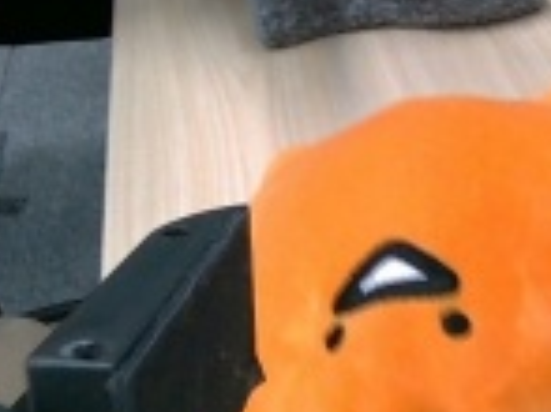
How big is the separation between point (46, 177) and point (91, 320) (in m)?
1.489

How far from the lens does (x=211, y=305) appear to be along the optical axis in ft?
0.290

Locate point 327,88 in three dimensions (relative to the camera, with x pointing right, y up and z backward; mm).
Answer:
(26, 56, -391)

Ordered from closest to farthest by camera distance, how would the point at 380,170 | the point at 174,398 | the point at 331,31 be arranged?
the point at 174,398 → the point at 380,170 → the point at 331,31

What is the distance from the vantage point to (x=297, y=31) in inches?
16.32

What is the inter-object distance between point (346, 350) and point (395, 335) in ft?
0.035

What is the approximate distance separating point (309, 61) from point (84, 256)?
100.7cm

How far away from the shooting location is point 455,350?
0.156 m

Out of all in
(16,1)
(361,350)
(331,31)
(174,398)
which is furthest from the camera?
(16,1)

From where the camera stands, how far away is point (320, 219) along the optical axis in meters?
0.192

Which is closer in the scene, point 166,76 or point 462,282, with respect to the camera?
point 462,282

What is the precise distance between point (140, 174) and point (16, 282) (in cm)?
103.5

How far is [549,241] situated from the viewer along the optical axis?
17.3 centimetres

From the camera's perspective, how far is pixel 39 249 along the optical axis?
139.5 centimetres

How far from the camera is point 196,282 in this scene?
0.085 meters

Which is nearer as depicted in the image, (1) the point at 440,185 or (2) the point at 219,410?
(2) the point at 219,410

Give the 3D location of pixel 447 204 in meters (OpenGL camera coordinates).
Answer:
(0.038, 0.000, -0.177)

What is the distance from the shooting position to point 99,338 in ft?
0.242

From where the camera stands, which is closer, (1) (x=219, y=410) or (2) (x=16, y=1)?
(1) (x=219, y=410)

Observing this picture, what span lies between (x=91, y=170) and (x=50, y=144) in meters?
0.134

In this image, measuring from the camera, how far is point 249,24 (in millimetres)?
447

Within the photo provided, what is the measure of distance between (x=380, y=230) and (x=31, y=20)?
140.8cm

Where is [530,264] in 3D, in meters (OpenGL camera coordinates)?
(0.055, -0.013, -0.169)
